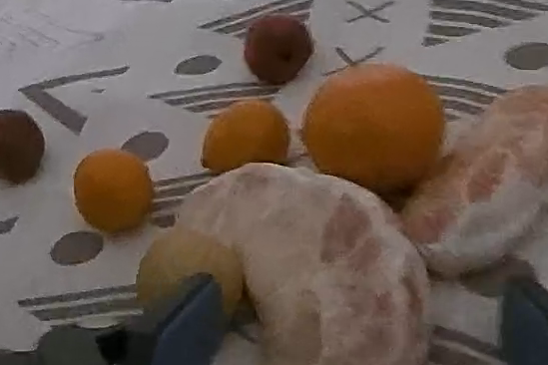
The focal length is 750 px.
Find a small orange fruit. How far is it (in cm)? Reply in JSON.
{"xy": [113, 188], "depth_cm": 21.0}
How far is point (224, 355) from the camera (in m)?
0.173
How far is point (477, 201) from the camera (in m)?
0.177
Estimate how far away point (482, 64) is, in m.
0.250
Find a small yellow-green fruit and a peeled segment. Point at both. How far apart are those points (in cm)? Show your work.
Small yellow-green fruit: at (179, 251), depth ≈ 14.8 cm
Peeled segment: at (334, 278), depth ≈ 13.8 cm
Difference across the image ≈ 3.2 cm
Depth difference = 14.8 - 13.8 = 1.0 cm
Total distance = √(difference across the image² + depth difference²) = √(3.2² + 1.0²) = 3.4 cm
